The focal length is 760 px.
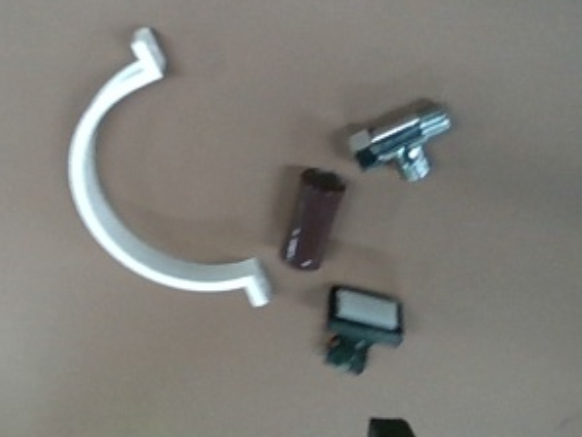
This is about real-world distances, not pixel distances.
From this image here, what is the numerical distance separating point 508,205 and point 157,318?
25.4 centimetres

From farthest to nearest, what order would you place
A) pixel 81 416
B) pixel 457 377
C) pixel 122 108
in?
pixel 81 416, pixel 457 377, pixel 122 108

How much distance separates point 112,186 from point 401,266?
20.1 cm

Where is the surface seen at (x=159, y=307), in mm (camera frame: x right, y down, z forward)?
(-97, 65, 549)

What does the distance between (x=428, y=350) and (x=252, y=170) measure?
0.18m

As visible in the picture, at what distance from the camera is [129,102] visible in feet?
1.54

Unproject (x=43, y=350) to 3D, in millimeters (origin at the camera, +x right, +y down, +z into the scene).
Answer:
(-192, 103, 574)

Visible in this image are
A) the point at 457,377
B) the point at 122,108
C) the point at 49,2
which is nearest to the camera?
the point at 49,2

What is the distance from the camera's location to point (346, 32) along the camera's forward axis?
0.45 meters

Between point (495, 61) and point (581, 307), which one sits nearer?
point (495, 61)

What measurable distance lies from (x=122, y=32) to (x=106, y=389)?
0.950ft

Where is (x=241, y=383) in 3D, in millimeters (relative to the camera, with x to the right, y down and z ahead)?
(-39, 125, 581)

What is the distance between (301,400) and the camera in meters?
0.59

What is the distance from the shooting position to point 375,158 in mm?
464

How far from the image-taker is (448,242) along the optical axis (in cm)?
51.3

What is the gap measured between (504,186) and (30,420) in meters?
0.41

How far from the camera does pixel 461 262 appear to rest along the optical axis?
520 millimetres

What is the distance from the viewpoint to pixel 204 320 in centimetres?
55.3

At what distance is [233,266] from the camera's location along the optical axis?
52.2 centimetres

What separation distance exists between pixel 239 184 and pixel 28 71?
0.15 meters

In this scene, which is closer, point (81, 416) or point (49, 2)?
point (49, 2)

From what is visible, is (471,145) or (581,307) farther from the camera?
(581,307)

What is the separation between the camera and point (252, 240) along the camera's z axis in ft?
1.70
